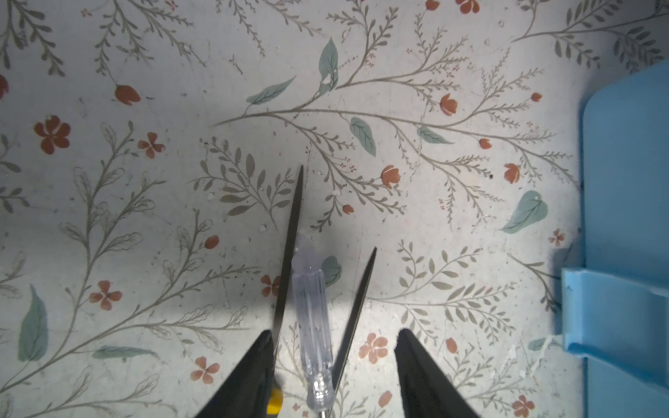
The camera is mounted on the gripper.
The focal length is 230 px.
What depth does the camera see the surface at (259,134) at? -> The depth is 12.8cm.
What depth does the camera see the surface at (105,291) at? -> The depth is 12.1cm.
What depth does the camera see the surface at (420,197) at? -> The depth is 13.9cm.
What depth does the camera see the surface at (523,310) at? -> The depth is 14.7cm.
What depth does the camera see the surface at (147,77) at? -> The depth is 12.1cm.
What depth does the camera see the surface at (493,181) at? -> The depth is 14.4cm.
